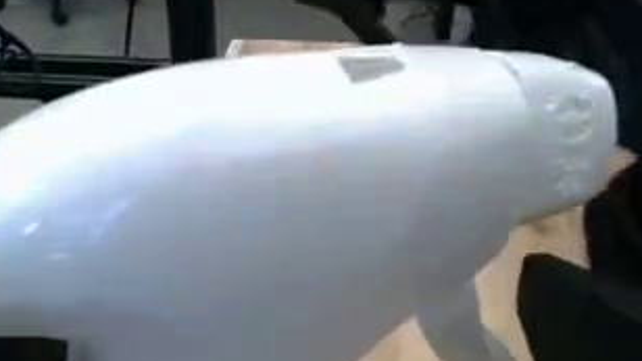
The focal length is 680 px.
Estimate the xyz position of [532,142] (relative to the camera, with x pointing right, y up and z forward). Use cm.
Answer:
(2.5, 0.5, 8.5)

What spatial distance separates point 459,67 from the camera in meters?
0.084

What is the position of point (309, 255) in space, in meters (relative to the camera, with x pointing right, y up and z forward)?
(-0.001, -0.008, 0.075)

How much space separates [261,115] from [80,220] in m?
0.022

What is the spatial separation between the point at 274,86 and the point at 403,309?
1.28 inches

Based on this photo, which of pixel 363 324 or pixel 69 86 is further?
pixel 69 86

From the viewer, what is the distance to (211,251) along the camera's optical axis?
0.232ft

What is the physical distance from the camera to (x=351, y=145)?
0.246 ft

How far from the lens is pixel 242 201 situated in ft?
0.233

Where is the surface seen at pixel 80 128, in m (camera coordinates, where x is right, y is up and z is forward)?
(-0.026, 0.006, 0.069)

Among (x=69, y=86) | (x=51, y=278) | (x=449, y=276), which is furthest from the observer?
(x=69, y=86)

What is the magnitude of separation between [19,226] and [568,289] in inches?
2.89

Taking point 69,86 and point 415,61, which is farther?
point 69,86

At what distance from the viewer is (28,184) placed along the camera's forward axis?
0.065 metres

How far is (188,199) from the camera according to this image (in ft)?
0.227

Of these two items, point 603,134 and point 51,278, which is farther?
point 603,134

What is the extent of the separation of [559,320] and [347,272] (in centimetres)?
3.7

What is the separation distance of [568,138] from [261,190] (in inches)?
1.62

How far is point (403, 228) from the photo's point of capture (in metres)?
0.079

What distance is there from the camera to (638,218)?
0.151m

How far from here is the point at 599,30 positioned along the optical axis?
0.515 feet

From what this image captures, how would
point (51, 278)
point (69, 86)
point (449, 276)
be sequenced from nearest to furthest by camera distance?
point (51, 278) → point (449, 276) → point (69, 86)

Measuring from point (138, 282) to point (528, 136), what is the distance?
4.9 cm
